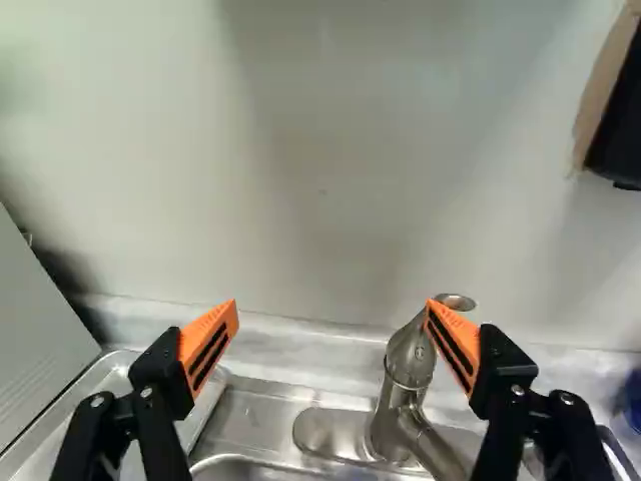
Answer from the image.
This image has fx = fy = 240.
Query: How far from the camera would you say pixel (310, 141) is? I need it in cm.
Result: It's 24.7 cm away.
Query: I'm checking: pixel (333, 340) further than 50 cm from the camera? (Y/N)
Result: N.
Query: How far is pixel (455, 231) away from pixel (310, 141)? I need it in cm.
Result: Approximately 18.8 cm.
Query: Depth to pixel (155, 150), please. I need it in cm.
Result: 27.6 cm.
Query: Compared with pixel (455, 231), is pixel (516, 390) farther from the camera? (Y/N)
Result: N.
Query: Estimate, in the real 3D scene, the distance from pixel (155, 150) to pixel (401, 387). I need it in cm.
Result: ~37.0 cm
